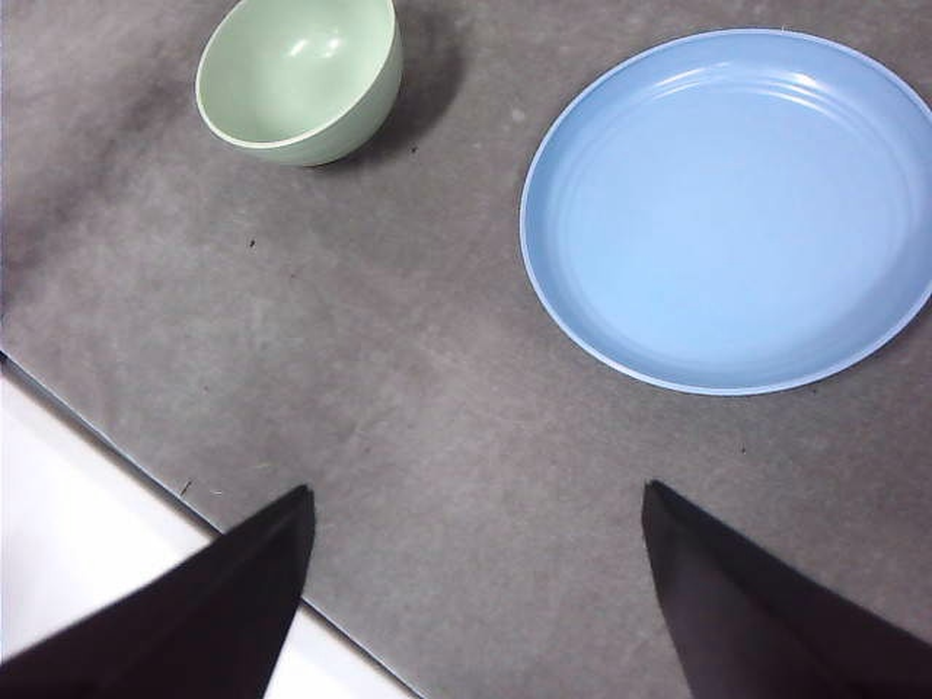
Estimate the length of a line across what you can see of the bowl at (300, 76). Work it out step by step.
Actual span ≈ 12.7 cm
Edges: (195, 83), (401, 83)
Span in pixels = 401 − 195 = 206 px
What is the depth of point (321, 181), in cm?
43.4
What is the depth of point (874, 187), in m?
0.325
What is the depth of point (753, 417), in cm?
30.9
